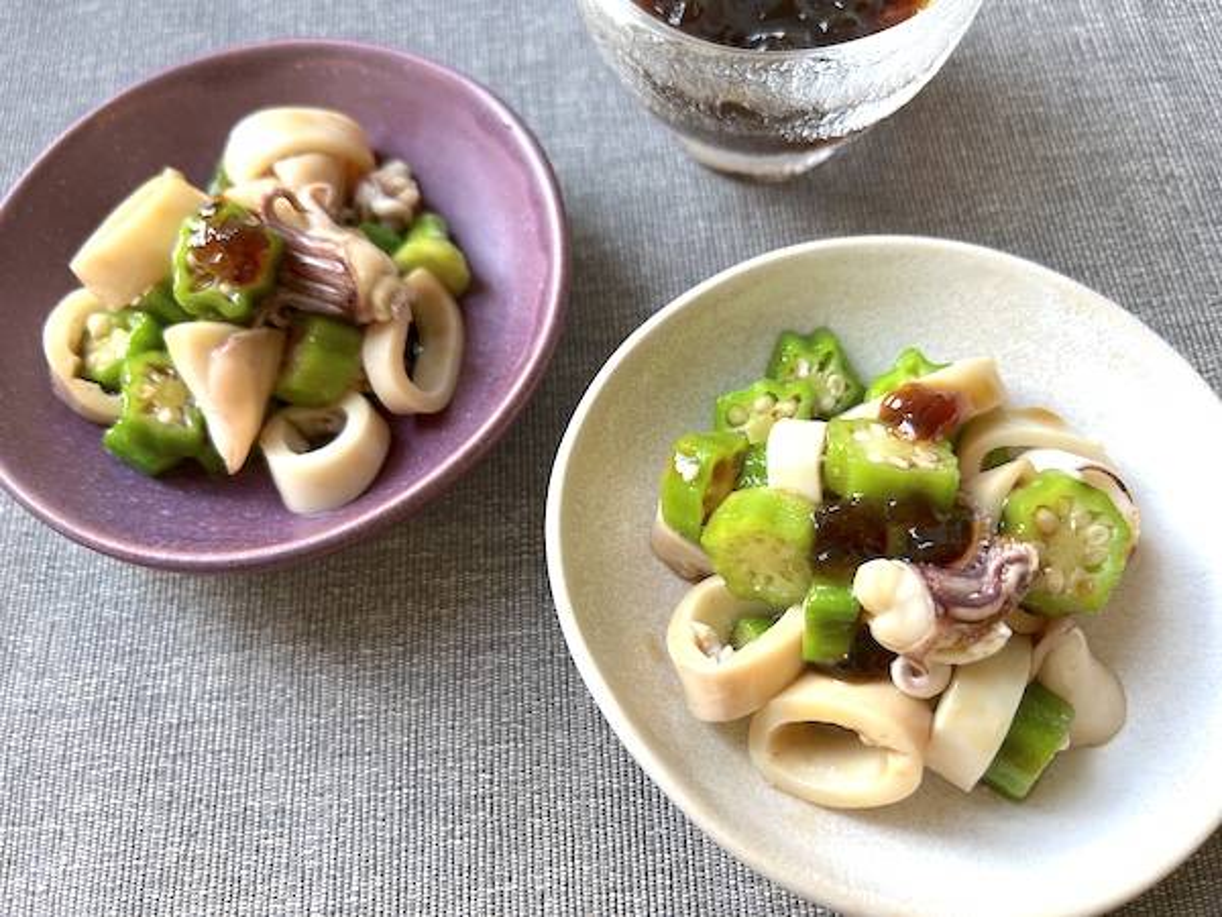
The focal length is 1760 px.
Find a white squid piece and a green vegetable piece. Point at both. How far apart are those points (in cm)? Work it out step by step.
White squid piece: pixel (842, 742), depth ~ 32.0 cm
Green vegetable piece: pixel (1068, 543), depth ~ 31.7 cm
Offset across the image ~ 5.4 cm
Depth offset = 32.0 - 31.7 = 0.3 cm
Distance = sqrt(offset across the image**2 + depth offset**2) = sqrt(5.4**2 + 0.3**2) = 5.4 cm
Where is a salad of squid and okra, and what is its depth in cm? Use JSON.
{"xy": [893, 577], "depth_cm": 30.4}
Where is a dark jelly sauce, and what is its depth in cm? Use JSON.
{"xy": [891, 532], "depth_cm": 31.7}
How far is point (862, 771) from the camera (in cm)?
31.2
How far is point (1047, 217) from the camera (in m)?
0.403
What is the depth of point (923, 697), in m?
0.311
